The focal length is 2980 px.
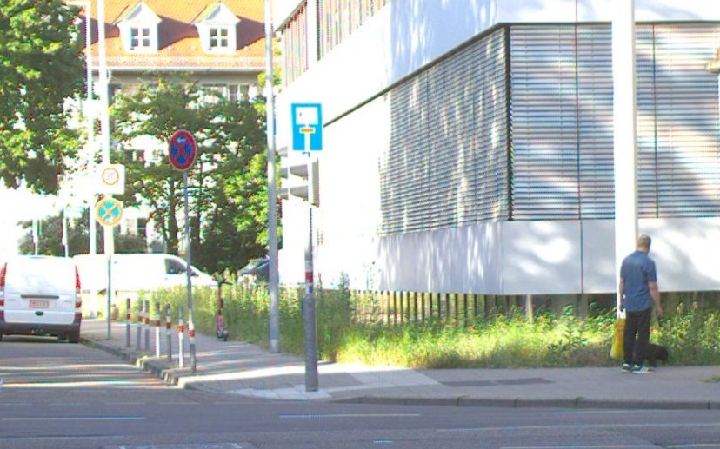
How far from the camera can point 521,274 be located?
48030 mm

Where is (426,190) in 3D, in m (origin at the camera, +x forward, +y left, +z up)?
(62.01, -1.38, 0.71)

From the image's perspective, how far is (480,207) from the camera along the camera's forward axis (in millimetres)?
53722

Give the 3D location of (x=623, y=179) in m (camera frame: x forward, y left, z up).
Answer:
(47.17, -4.18, 0.72)

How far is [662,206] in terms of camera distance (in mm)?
43219

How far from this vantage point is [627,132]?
47209 mm

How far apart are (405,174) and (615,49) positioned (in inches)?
746

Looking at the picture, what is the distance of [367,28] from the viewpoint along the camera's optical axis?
76.9m

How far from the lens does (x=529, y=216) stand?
47529mm

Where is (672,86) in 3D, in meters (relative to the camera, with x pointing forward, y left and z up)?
(47.32, -4.96, 2.17)

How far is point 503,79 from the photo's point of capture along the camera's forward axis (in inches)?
1992

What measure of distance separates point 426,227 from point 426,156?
1.55m

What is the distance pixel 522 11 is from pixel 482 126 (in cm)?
640

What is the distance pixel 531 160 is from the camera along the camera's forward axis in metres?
47.5

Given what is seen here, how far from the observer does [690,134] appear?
47.3m
